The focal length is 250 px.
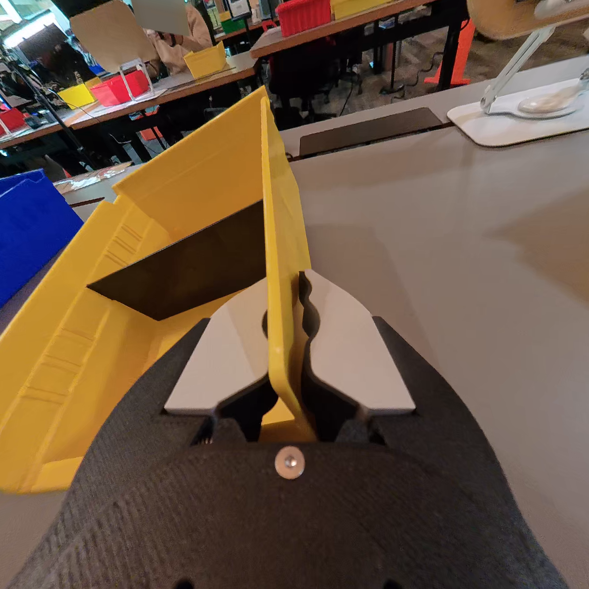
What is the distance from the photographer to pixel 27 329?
180 mm

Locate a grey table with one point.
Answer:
[446,255]

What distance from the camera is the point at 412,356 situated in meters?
0.079

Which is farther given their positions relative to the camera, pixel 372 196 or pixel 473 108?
pixel 473 108

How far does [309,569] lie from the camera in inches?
1.49

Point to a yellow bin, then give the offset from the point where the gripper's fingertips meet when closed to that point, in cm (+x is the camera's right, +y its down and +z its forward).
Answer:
[191, 178], offset (-12.2, -12.9, 15.1)

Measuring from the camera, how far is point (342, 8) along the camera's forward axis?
3.942ft

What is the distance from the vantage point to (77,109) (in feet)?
5.742

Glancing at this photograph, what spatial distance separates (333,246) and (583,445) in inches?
9.67

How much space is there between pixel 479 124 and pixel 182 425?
0.552 meters

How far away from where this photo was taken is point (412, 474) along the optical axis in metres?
0.048

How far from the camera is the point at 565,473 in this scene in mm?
140

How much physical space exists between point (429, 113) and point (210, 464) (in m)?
0.622

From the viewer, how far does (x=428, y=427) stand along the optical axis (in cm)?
6.0

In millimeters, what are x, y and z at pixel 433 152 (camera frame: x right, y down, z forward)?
(213, -218, 380)

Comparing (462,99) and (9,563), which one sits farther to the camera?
(462,99)

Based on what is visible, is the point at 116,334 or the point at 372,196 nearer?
the point at 116,334

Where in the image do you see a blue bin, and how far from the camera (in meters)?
(28, 229), 0.396 meters

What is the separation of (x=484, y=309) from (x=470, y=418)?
0.190 meters

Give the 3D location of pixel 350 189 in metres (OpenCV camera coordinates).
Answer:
(0.083, -0.156, 0.368)

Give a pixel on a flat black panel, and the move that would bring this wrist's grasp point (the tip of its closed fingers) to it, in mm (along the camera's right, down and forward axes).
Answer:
[191, 264], offset (-91, -17, 77)
